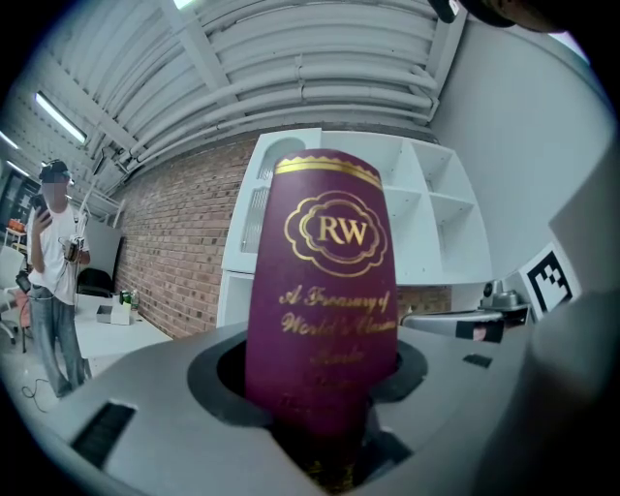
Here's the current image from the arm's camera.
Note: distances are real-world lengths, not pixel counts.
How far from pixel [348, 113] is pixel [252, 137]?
88.5 centimeters
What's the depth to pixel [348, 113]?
100.8 centimeters
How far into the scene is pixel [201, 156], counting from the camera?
113.0 centimeters
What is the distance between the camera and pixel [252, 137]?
109.1 centimeters
